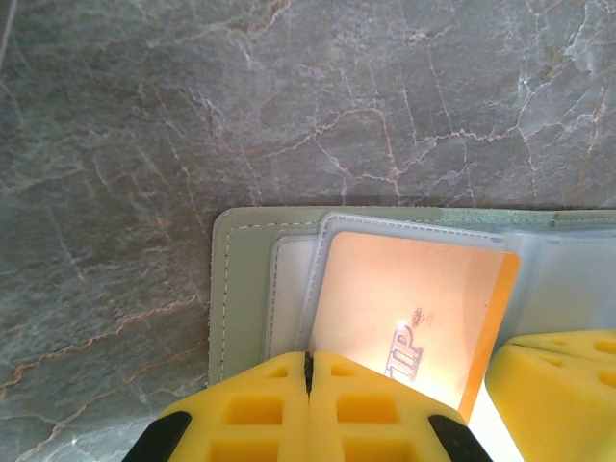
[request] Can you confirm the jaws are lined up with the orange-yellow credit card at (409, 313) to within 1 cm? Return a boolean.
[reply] False
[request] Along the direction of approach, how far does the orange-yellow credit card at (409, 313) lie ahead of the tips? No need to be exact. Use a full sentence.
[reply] Along the gripper's pointing direction, the orange-yellow credit card at (409, 313) lies ahead of the fingertips by 1 cm.
